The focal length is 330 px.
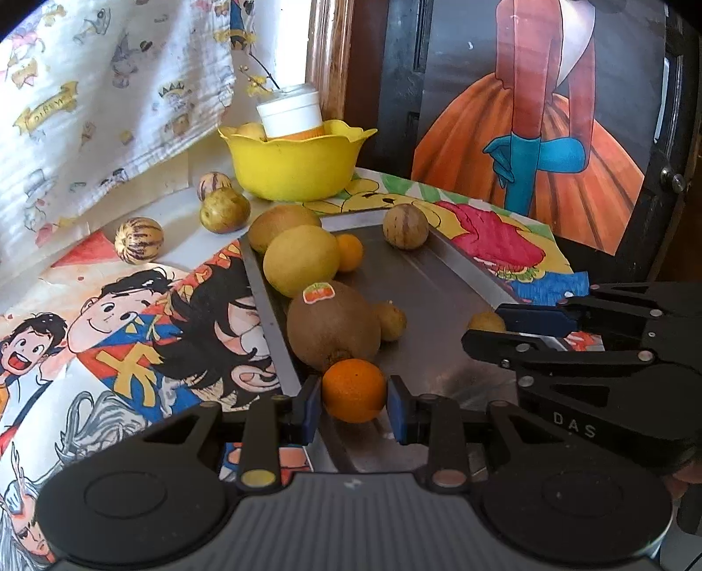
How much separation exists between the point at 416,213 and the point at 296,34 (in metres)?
0.433

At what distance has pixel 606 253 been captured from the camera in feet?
2.200

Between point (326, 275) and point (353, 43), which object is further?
point (353, 43)

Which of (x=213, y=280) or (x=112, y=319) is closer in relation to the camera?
(x=112, y=319)

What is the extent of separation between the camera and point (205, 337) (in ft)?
0.705

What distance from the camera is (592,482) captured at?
4.6 cm

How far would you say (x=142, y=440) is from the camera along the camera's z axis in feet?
0.212

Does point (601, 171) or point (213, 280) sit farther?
point (601, 171)

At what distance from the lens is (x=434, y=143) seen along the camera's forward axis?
67.5cm

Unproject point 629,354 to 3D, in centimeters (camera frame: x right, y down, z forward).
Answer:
(11.7, 2.1, 10.0)

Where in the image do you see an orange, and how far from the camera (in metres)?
(353, 390), 0.143 metres

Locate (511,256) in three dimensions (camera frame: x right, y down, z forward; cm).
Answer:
(18.4, -5.6, 34.6)

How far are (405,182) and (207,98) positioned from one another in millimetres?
341

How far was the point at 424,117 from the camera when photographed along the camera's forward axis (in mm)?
645

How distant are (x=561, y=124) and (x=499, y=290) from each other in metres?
0.595

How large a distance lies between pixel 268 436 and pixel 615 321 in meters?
0.174

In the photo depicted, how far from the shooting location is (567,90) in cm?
49.0

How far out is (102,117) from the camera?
0.218m
